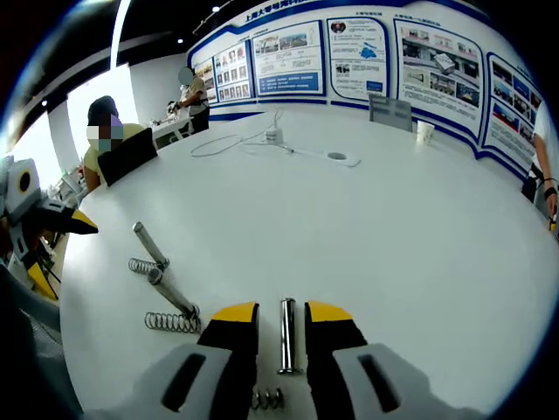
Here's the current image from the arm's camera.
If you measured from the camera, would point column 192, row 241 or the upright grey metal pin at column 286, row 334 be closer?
the upright grey metal pin at column 286, row 334

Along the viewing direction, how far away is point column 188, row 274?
15.9 centimeters

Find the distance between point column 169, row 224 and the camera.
22.3 centimeters

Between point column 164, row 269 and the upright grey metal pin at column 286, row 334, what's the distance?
14.3 centimeters

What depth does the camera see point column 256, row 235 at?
19.8 centimeters

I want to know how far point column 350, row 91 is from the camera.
158.6 centimeters

